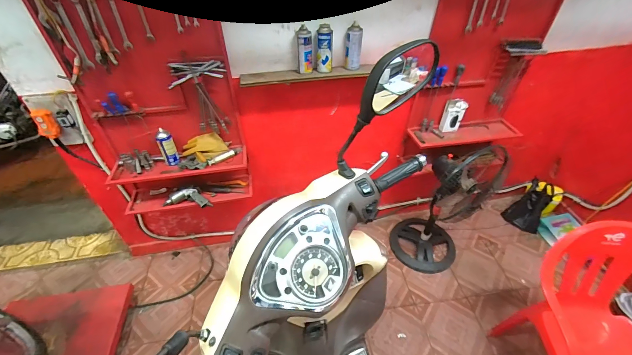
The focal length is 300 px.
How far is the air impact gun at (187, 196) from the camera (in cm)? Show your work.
Opposite edges: (163, 202), (212, 204)
True size: about 23.2 cm
Size in the image = sqrt((212 - 163)^2 + (204 - 202)^2) = 49 px
Distance = focal length * true size / size in the image = 300 * 23.2 / 49 = 142.0 cm
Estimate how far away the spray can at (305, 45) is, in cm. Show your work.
Opposite edges: (303, 23), (307, 73)
True size: about 20.5 cm
Size in the image = sqrt((307 - 303)^2 + (73 - 23)^2) = 50 px
Distance = focal length * true size / size in the image = 300 * 20.5 / 50 = 123.0 cm
